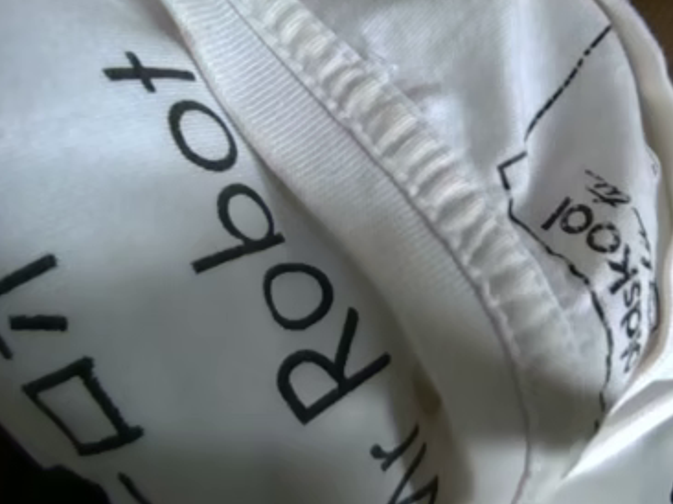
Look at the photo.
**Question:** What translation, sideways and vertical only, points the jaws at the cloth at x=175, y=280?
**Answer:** Go 1.2 in to the left and 1.4 in up.

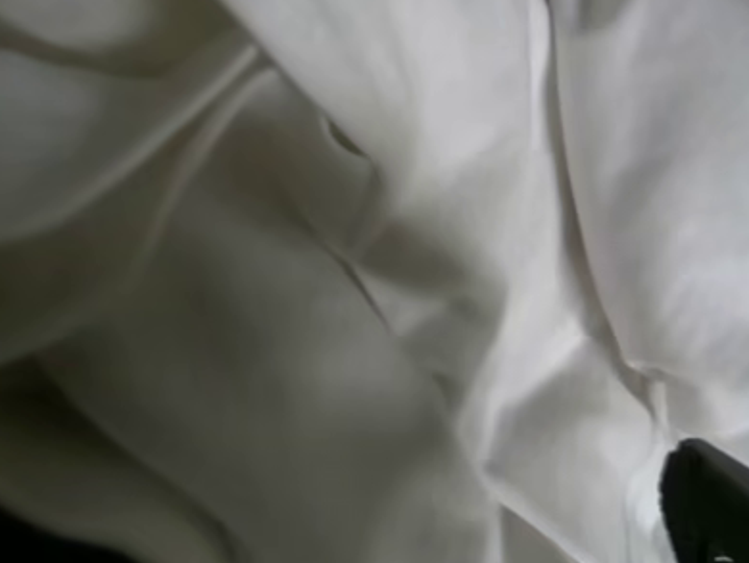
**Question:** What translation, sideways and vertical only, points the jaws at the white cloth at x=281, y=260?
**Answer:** Go 0.9 in to the left and 1.2 in up.

